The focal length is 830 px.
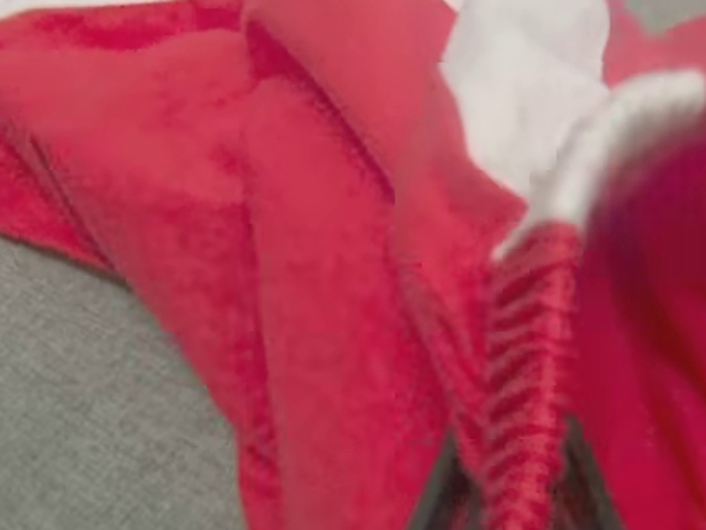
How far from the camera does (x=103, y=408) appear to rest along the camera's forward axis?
0.15 m

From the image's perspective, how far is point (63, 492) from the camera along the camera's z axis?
14.6 centimetres

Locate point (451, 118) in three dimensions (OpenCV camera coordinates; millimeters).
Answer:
(14, -20, 116)

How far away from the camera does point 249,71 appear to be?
0.18 m

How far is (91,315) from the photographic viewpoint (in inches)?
6.70

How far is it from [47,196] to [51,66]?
0.04 metres

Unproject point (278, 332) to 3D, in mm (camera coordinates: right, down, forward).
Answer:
(-11, 10, 123)

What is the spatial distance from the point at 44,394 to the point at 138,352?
1.8 centimetres

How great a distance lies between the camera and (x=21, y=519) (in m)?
0.14

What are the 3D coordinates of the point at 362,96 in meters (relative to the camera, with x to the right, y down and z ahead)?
(0.002, -0.026, 0.135)

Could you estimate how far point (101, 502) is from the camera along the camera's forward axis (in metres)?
0.14

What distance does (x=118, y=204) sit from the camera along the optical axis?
0.17 metres

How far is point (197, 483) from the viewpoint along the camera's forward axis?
14.1cm

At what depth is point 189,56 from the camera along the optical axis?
0.20 m
